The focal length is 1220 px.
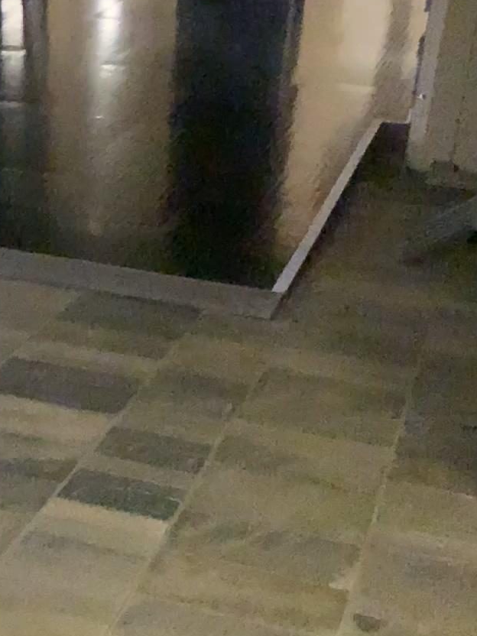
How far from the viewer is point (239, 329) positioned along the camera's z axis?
4177 millimetres

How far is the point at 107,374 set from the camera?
3.72 meters

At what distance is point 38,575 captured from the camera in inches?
103

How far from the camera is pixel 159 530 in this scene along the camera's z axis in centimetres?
287

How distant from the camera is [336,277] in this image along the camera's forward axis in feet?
15.7

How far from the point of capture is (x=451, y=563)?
285cm

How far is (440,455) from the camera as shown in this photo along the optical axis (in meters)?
3.40

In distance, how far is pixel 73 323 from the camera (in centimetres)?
409

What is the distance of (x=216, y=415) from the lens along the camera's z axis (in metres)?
3.52
